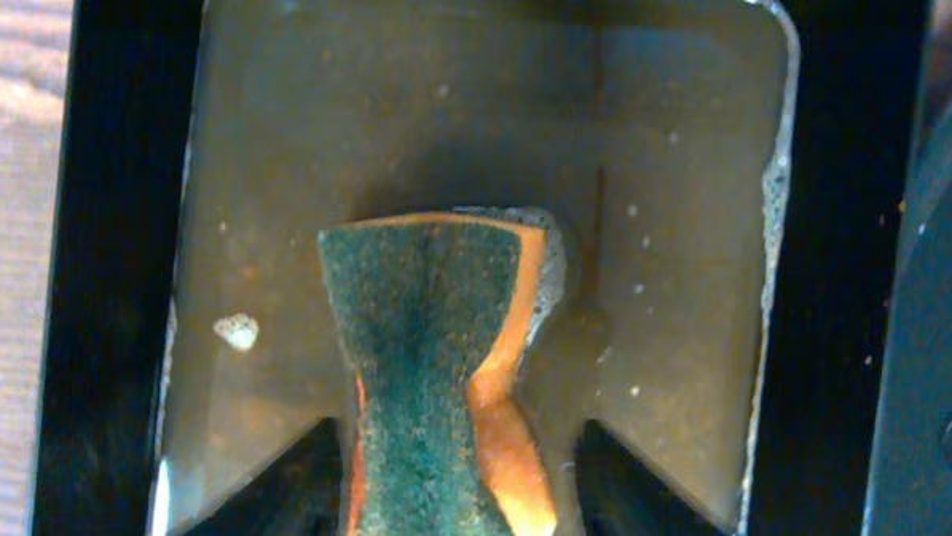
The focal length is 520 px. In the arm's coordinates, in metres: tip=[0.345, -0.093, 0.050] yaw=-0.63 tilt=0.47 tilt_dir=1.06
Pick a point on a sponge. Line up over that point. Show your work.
Sponge: pixel (421, 326)
Spot straight below the gripper: (456, 432)
Error right in the picture: about -0.008 m
Error up in the picture: about 0.021 m
Picture right, in the arm's axes = (cos(yaw), sin(yaw)) = (cos(-0.63), sin(-0.63)) = (0.808, -0.589)
Picture up, in the arm's axes = (-sin(yaw), cos(yaw)) = (0.589, 0.808)
Move = error right * picture right + error up * picture up = -0.008 * (0.808, -0.589) + 0.021 * (0.589, 0.808) = (0.006, 0.022) m
Goal = tip + move = (0.345, -0.093) + (0.006, 0.022) = (0.351, -0.071) m
Length of the move = sqrt(0.006^2 + 0.022^2) = 0.023 m
Already lined up (within 0.02 m)? 0.023 >= 0.02, so no
